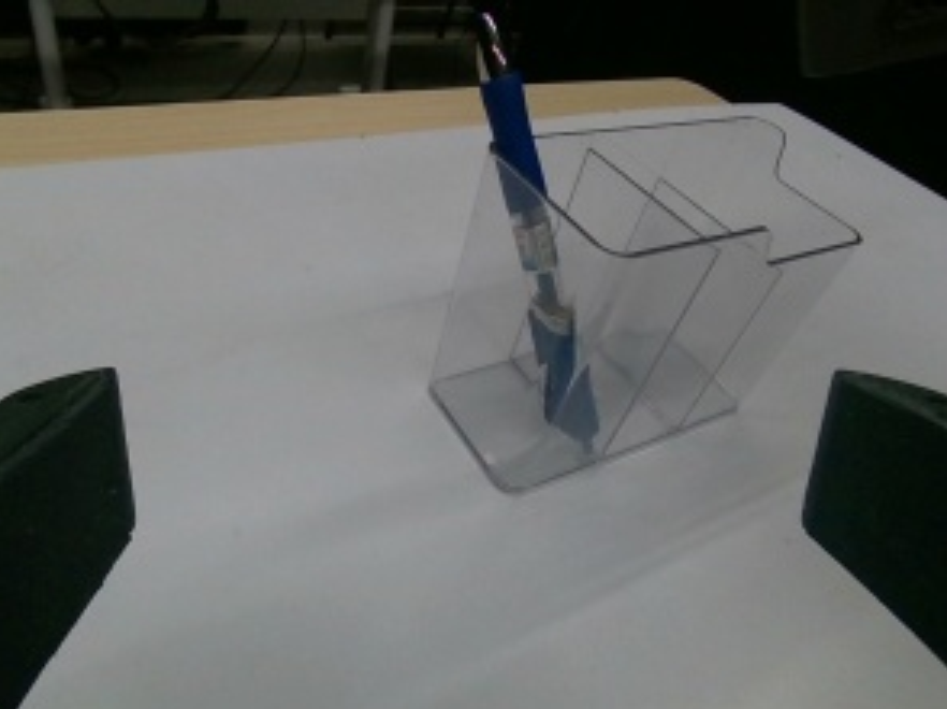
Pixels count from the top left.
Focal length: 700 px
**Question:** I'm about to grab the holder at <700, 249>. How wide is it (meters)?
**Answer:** 0.145 m.

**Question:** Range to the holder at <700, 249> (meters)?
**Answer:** 0.187 m.

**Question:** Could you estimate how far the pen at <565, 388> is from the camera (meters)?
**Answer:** 0.209 m.

